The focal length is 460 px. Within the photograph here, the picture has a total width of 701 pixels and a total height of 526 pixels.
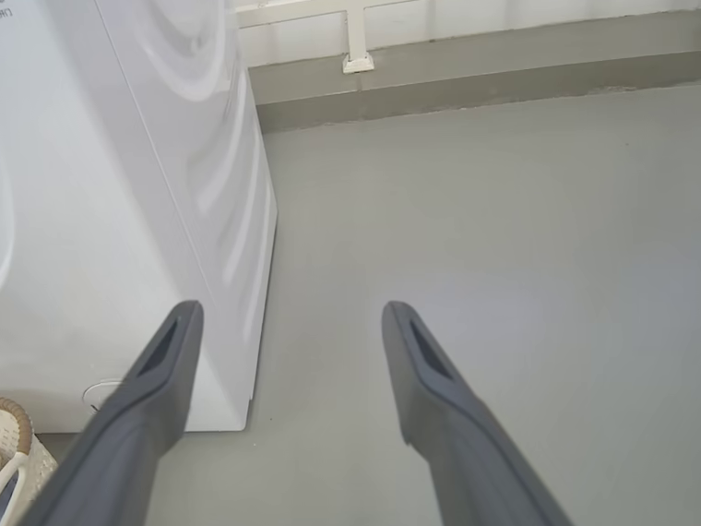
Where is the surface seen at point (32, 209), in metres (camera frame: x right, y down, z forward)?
(-0.208, -0.035, 0.266)

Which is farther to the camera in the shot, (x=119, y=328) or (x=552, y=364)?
(x=552, y=364)

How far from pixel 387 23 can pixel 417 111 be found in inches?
10.73

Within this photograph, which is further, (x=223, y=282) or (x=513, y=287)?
(x=513, y=287)

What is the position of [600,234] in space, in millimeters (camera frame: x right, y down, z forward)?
(341, -40, 680)

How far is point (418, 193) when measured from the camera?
0.790 m

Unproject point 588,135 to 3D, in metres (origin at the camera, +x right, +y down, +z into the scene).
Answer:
(0.418, -0.229, 0.863)

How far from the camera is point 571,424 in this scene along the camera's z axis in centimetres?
49.4

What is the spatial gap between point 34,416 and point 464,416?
0.550m

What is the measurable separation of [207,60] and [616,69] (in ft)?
2.777

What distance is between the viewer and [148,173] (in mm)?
288

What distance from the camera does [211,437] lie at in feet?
1.647

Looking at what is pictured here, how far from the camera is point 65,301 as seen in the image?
329mm

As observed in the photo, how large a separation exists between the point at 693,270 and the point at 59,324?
2.348 feet

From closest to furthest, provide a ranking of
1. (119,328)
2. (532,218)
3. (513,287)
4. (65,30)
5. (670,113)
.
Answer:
(65,30)
(119,328)
(513,287)
(532,218)
(670,113)

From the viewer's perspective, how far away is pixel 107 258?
300 millimetres

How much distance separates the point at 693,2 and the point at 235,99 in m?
1.112

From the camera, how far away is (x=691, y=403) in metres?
0.499

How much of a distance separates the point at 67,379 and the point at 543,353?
1.672ft

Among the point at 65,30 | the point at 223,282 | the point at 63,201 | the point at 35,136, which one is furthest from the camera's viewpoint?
the point at 223,282

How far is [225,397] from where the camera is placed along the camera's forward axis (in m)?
0.434

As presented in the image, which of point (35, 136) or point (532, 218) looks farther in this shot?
point (532, 218)

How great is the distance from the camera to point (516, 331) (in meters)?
0.579
